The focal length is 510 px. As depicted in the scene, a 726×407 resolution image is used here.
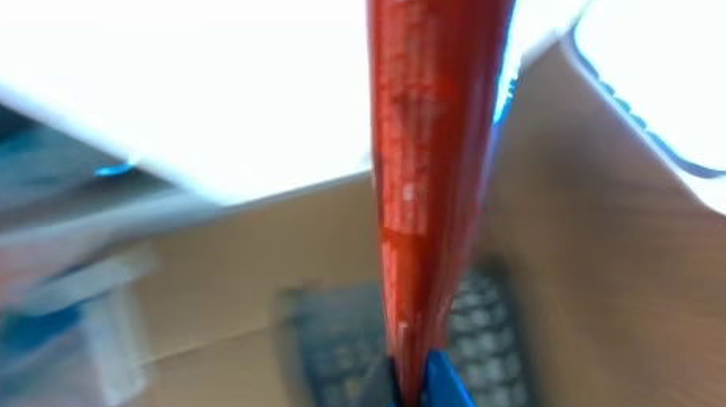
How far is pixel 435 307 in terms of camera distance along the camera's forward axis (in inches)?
3.14

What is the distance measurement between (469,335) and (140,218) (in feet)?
2.105

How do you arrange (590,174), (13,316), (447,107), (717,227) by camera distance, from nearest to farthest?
(447,107)
(717,227)
(590,174)
(13,316)

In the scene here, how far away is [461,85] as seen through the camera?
72 mm

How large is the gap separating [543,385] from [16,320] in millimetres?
866

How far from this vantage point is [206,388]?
0.922m

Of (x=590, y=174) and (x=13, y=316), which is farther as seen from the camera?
(x=13, y=316)

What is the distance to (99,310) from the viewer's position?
0.919m

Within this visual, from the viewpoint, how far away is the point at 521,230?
0.528 meters

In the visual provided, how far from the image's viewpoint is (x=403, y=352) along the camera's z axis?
0.264ft

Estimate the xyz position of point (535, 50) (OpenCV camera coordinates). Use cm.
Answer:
(14.2, -12.5, 40.7)

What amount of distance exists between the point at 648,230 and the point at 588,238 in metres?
0.079

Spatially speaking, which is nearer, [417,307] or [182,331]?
[417,307]

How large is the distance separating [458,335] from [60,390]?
2.380ft

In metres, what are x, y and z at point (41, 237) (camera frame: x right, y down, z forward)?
(-0.555, 0.059, 0.917)

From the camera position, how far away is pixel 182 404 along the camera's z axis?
0.916 metres

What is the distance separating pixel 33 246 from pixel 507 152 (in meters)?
0.830

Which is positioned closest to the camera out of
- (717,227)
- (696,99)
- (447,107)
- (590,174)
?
(447,107)

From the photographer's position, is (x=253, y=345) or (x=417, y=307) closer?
(x=417, y=307)

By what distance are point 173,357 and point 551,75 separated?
808mm

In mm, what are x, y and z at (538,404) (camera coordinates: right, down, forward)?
(215, 246, 603)

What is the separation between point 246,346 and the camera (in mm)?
934

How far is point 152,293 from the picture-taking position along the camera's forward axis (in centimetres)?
93.0
